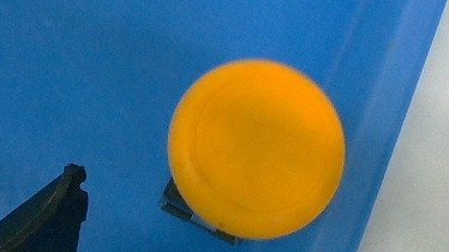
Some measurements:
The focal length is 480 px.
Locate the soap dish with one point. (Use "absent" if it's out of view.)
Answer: absent
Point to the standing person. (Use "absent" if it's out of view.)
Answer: absent
